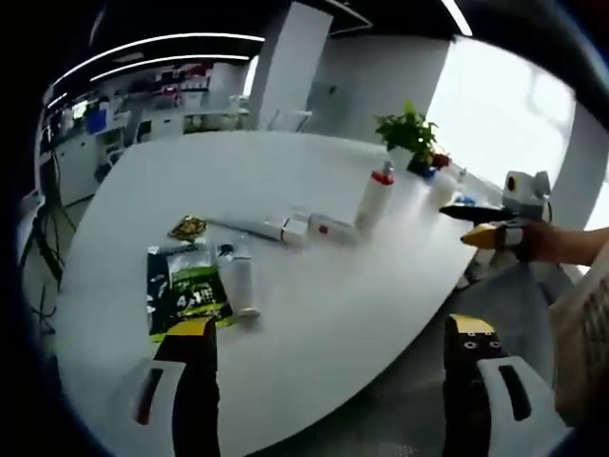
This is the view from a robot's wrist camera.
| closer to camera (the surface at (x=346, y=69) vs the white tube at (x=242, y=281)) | white tube at (x=242, y=281) |
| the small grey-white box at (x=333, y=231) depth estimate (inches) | 14.8 |
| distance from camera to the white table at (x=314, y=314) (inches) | 9.6 |
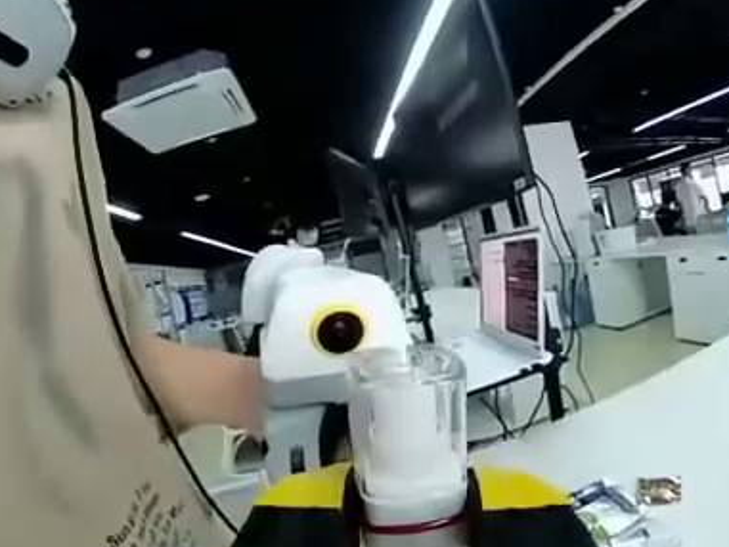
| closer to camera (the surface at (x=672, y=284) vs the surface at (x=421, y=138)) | surface at (x=421, y=138) |
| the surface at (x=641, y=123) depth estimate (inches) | 164.2 |
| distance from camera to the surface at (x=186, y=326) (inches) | 202.1 |
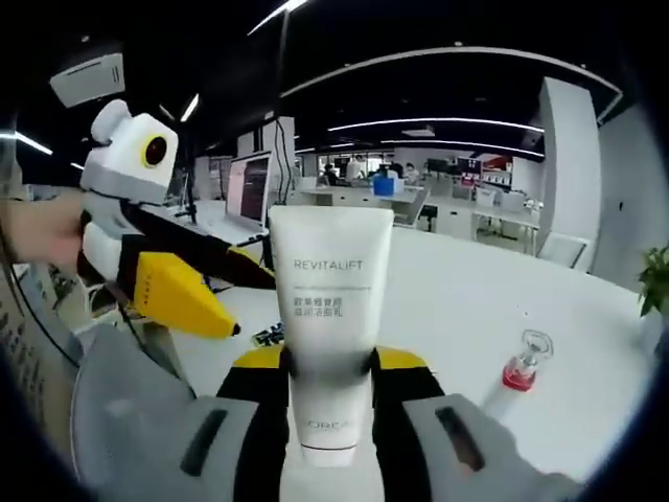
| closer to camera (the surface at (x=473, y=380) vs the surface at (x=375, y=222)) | surface at (x=375, y=222) |
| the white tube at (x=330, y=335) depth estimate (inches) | 3.8 |
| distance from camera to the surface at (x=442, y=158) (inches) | 189.9 |
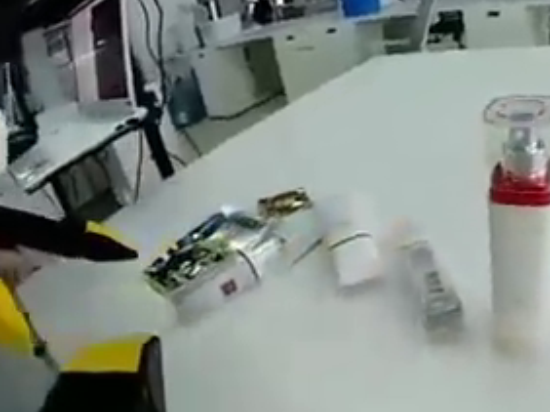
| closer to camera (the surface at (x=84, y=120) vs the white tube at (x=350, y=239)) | white tube at (x=350, y=239) |
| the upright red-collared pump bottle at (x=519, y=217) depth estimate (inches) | 7.3 |
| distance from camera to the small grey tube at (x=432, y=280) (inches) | 11.3 |
